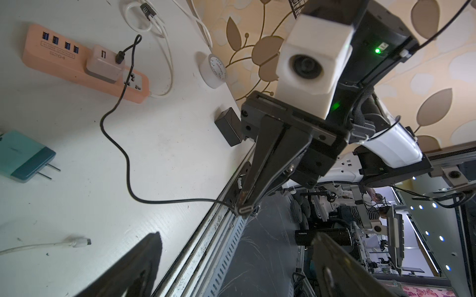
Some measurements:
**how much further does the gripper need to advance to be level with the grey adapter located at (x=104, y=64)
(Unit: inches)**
Close to 8.1 inches.

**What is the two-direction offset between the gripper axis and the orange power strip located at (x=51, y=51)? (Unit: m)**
The in-plane displacement from the gripper axis to the orange power strip located at (x=51, y=51) amounts to 0.259 metres left and 0.096 metres up.

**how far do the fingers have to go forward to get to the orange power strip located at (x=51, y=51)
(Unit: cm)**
The orange power strip located at (x=51, y=51) is 20.2 centimetres ahead.

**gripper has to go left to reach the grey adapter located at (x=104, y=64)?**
yes

